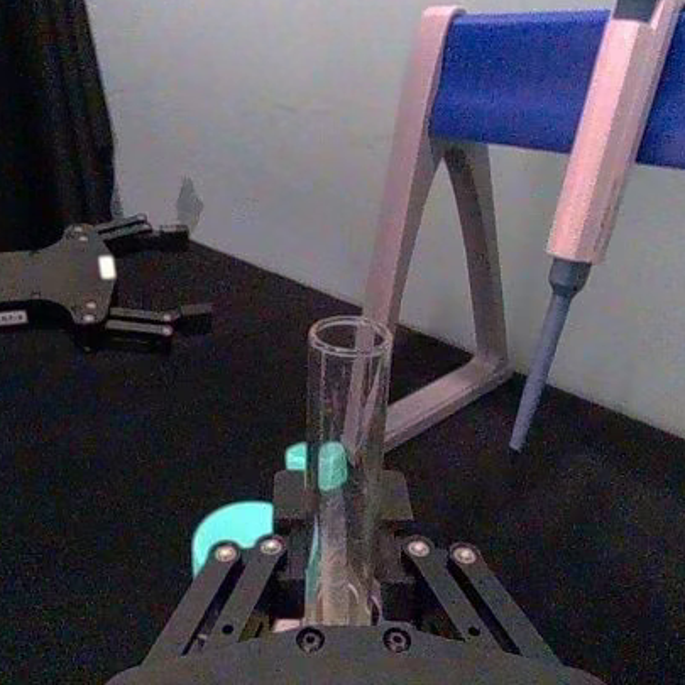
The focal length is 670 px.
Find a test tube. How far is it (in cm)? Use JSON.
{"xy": [352, 406], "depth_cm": 13.2}
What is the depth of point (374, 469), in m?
0.14
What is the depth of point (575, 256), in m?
0.29
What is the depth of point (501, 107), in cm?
34.9
